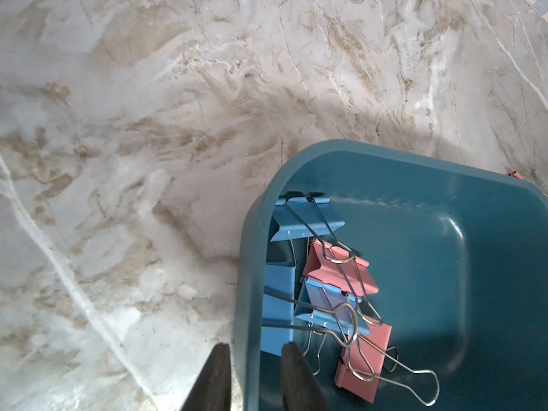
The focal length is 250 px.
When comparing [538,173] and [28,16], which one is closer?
[28,16]

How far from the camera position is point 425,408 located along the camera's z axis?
19.6 cm

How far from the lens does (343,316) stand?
172mm

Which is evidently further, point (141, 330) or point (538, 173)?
point (538, 173)

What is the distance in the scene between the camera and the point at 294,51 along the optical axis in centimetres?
20.2

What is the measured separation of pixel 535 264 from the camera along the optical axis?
0.200 m

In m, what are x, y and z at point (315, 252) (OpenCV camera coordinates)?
(0.028, 0.030, 0.174)

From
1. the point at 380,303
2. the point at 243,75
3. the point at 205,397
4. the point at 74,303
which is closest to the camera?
the point at 205,397

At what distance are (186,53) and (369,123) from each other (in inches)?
6.15

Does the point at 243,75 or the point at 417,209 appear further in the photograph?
the point at 417,209

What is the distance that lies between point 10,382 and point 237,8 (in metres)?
0.251

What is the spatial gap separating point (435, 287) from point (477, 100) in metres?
0.202

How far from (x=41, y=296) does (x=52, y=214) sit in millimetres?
41

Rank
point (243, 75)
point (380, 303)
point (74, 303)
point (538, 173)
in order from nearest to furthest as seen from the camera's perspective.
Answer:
point (74, 303) < point (243, 75) < point (380, 303) < point (538, 173)

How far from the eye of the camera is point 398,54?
9.81 inches

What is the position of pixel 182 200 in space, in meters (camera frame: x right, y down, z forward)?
(-0.059, -0.003, 0.158)

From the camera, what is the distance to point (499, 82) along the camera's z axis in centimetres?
31.3

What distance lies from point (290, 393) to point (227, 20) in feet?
0.688

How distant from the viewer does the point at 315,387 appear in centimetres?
7.1

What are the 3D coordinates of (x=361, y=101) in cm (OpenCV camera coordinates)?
(7.5, -8.5, 22.6)

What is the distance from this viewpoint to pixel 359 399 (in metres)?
0.181

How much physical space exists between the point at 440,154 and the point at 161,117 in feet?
0.844

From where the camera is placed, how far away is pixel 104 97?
0.145m
